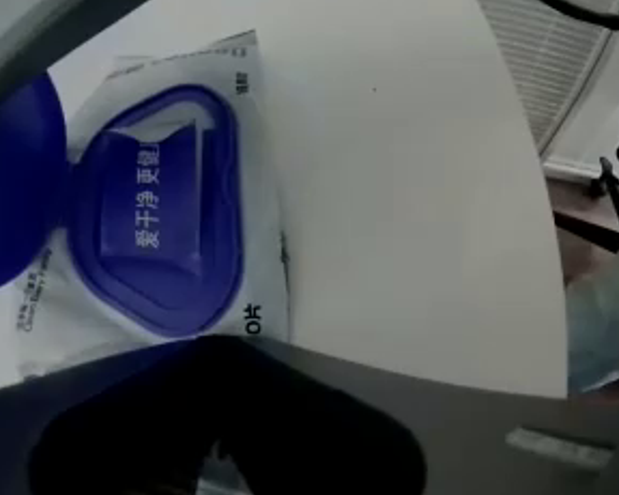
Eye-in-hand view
(1) How far would I have to move to get from the wet wipes pack at (179, 100) to the white table at (437, 153) in a straight line? Measure in centimetres.
Solution: The Euclidean distance from the wet wipes pack at (179, 100) to the white table at (437, 153) measures 12.9 centimeters.
(2) Say the depth of point (67, 100). Measure in centimetres.
Solution: Along the camera's viewing axis, point (67, 100) is 16.9 centimeters out.
(3) Which sits further from the lens, the white table at (437, 153) or the wet wipes pack at (179, 100)?
Solution: Depth comparison of the wet wipes pack at (179, 100) and the white table at (437, 153): the farther is the white table.
(4) Is the camera more than 10 centimeters away from point (310, 7)? (Y/N)
Solution: Y.
(5) Which of point (413, 360) and point (495, 186) is the camera farther from?
Solution: Between point (413, 360) and point (495, 186), the more distant from the lens is point (495, 186).
(6) how far away is point (132, 156) from the camera in this shot
Measure in centimetres.
Solution: Point (132, 156) has a depth from the camera of 11.8 centimeters.
